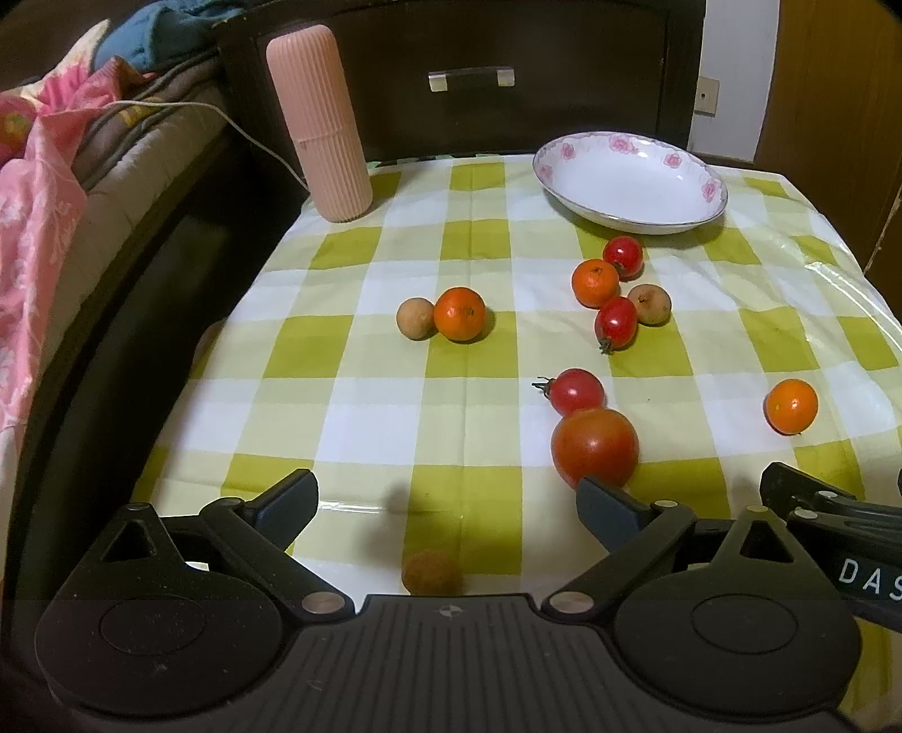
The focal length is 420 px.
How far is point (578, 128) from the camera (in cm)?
42.2
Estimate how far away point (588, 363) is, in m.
0.251
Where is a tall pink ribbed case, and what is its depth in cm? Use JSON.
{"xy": [305, 62], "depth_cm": 24.7}
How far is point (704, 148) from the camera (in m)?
0.769
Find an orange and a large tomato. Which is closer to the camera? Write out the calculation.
Orange: at (458, 309), depth ≈ 25.2 cm
Large tomato: at (596, 444), depth ≈ 17.8 cm
Depths: 17.8 < 25.2
Answer: large tomato
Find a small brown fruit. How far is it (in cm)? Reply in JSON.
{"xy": [649, 299], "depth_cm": 24.8}
